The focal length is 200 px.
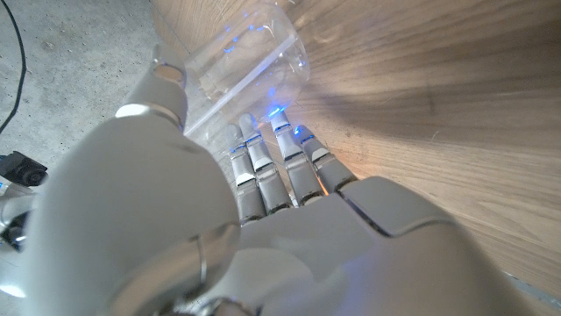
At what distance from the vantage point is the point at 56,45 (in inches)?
22.02

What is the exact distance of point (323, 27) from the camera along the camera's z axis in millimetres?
151

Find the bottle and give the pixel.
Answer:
(250, 61)

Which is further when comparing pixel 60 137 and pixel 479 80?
pixel 60 137

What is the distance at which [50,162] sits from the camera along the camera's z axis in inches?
23.96

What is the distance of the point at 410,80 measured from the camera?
0.421 ft

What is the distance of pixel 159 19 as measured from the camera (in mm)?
524

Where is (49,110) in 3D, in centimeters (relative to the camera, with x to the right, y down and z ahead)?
(-67.0, -14.2, 58.2)

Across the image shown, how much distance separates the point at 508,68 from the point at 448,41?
27 mm

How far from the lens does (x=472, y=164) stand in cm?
13.5

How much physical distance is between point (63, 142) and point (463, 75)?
36.04 inches

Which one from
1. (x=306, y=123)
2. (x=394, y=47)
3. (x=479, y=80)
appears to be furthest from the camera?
(x=306, y=123)

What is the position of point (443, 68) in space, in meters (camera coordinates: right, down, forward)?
(0.094, -0.048, 0.110)

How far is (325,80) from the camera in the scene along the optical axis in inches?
7.46

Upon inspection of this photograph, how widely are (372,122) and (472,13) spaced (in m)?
0.096

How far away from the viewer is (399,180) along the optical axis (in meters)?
0.207

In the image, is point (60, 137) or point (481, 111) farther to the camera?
point (60, 137)
